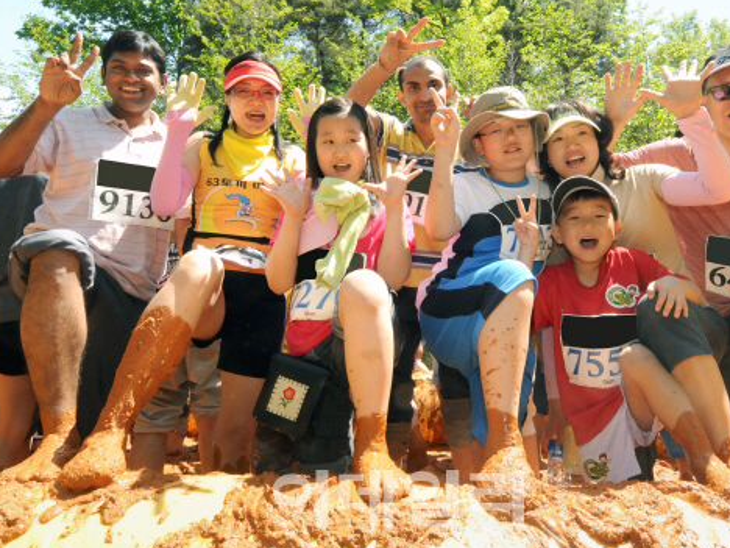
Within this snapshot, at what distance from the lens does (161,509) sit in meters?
2.09

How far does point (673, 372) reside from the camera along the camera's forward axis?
2.43m

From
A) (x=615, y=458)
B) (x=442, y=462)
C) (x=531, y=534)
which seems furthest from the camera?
(x=442, y=462)

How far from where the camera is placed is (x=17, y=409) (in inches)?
121

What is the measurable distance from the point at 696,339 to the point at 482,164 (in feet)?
4.12

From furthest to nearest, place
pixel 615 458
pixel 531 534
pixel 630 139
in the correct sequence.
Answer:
1. pixel 630 139
2. pixel 615 458
3. pixel 531 534

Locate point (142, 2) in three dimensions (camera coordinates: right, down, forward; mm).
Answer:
(-7298, -8937, 21630)

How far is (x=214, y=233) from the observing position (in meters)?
2.92

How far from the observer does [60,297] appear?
2484 mm

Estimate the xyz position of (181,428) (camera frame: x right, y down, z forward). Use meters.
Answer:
(-1.37, 1.16, 4.94)

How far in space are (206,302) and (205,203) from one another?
638 millimetres

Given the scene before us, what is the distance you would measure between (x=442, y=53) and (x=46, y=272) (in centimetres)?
1409

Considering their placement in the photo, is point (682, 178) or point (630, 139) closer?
point (682, 178)

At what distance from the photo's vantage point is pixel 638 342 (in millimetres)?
2566

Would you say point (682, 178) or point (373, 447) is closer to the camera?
point (373, 447)

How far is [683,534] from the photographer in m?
1.97

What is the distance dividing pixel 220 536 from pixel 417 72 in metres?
2.83

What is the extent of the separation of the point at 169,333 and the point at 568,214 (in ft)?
5.59

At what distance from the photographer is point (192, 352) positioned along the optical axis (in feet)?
11.0

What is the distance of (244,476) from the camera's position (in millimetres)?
2273

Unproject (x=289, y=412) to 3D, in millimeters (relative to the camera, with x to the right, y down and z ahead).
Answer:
(-275, 507, 2382)

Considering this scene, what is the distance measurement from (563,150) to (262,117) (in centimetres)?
146
